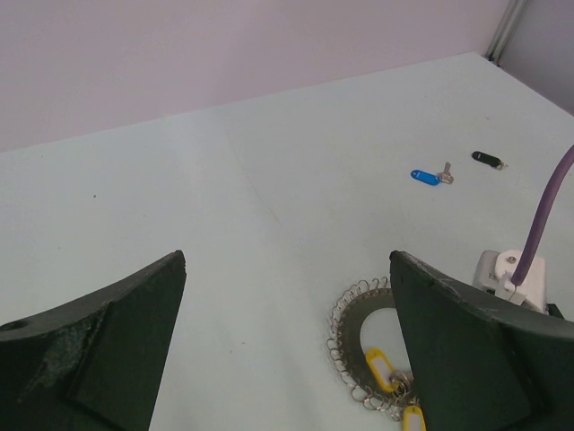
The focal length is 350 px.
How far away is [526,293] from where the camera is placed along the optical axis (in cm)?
24.6

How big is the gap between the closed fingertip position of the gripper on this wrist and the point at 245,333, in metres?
0.290

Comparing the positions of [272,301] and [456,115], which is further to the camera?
[456,115]

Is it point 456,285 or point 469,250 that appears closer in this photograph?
point 456,285

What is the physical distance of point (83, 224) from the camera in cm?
49.9

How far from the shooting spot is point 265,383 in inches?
14.79

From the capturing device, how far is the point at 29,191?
53.3cm

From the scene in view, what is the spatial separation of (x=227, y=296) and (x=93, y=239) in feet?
0.694

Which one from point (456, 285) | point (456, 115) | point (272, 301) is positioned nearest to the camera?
point (456, 285)

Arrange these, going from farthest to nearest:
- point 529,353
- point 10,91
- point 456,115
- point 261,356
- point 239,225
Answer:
point 456,115, point 10,91, point 239,225, point 261,356, point 529,353

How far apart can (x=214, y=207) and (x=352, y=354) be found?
0.927 ft

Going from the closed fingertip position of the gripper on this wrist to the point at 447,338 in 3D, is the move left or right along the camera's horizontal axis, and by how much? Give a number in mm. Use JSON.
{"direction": "right", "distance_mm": 45}

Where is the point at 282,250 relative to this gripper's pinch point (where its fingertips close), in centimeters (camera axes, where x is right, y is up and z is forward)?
(-0.9, -2.8, 33.5)

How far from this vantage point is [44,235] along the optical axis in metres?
0.484

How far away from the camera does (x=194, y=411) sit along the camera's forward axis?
35.7 centimetres

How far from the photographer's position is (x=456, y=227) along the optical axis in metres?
0.520

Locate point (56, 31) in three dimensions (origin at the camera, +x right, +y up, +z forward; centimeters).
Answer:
(-34.5, 27.4, 51.2)

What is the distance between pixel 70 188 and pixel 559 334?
621mm

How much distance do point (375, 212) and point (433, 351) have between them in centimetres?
44.1

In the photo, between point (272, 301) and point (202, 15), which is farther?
point (202, 15)

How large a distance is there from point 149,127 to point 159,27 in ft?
0.558

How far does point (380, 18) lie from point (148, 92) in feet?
1.573

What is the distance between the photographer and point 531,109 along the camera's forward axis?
2.352 feet

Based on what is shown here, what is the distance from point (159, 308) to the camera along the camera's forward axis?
12.0 centimetres

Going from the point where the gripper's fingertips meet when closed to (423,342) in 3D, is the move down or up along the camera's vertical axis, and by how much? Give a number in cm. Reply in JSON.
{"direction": "down", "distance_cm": 2.3}

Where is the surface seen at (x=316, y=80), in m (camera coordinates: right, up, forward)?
(0.056, 0.296, 0.753)

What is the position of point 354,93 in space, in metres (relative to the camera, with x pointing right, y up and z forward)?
(0.136, 0.262, 0.737)
